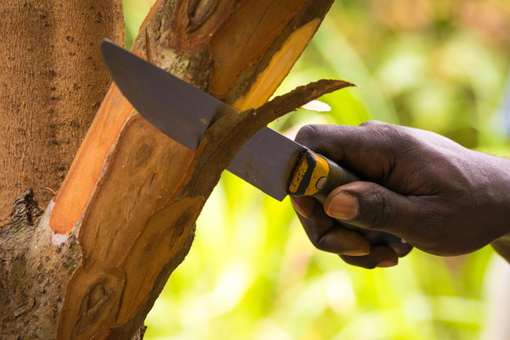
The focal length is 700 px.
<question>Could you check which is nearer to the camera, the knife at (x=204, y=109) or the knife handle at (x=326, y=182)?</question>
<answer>knife</answer>
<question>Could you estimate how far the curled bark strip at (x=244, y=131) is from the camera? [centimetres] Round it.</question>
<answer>41</answer>
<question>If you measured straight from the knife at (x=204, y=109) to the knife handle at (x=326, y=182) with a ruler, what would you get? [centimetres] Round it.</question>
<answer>12</answer>
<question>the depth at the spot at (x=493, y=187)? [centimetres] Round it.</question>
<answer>53</answer>
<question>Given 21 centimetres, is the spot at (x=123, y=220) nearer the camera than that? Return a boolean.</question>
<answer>False</answer>
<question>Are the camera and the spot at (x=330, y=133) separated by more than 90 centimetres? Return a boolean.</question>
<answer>False</answer>
